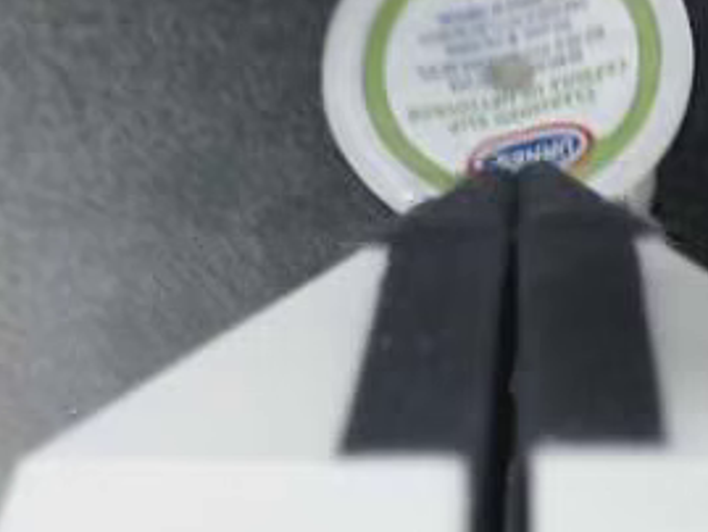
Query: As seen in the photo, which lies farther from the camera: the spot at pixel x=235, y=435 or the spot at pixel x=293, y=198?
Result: The spot at pixel x=293, y=198
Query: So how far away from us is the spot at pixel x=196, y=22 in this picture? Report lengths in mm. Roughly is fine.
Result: 273 mm
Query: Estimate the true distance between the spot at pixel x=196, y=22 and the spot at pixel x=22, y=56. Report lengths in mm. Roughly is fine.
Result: 29 mm
